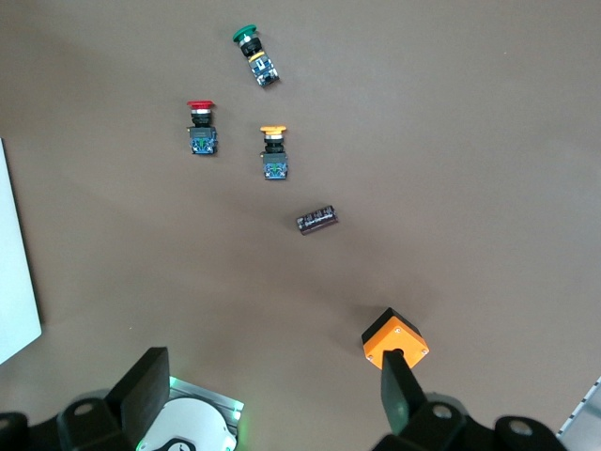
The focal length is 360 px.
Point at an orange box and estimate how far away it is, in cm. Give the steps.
Position in the image: (394, 340)
Edges: (371, 324), (413, 366)
Span in pixels = sqrt((413 - 371)**2 + (366 - 324)**2) = 59 px
Physical span ~ 9.3 cm
Distance = focal length * physical span / span in pixels = 360 * 9.3 / 59 = 56.7 cm
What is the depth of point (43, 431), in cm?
10.4
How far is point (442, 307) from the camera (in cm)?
63.0
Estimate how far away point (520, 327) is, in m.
0.64
